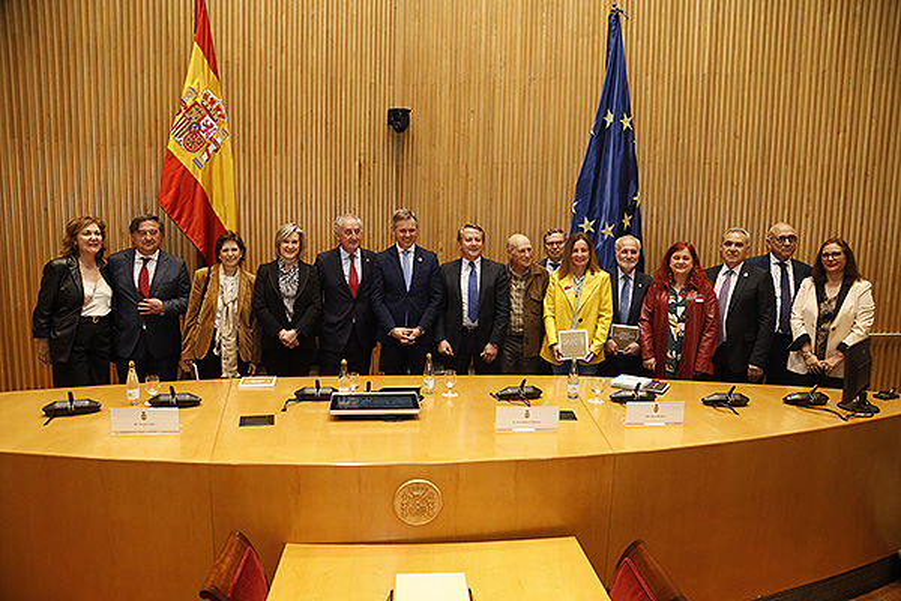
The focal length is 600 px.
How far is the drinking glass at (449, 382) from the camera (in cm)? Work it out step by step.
Edge pixels: (449, 369), (449, 398)
Physical size ≈ 14.6 cm
Apparent size = 398 - 369 = 29 px
Distance from the camera = focal length * physical size / apparent size = 600 * 14.6 / 29 = 302.1 cm
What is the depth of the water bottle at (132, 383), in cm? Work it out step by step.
Edge pixels: (131, 360), (133, 405)
Physical size ≈ 20.3 cm
Apparent size = sqrt((133 - 131)^2 + (405 - 360)^2) = 45 px
Distance from the camera = focal length * physical size / apparent size = 600 * 20.3 / 45 = 270.7 cm
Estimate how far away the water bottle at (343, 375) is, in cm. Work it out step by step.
Edge pixels: (344, 359), (344, 392)
Physical size ≈ 15.8 cm
Apparent size = 392 - 359 = 33 px
Distance from the camera = focal length * physical size / apparent size = 600 * 15.8 / 33 = 287.3 cm
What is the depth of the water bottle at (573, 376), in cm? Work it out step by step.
Edge pixels: (573, 359), (573, 399)
Physical size ≈ 19.2 cm
Apparent size = 399 - 359 = 40 px
Distance from the camera = focal length * physical size / apparent size = 600 * 19.2 / 40 = 288.0 cm
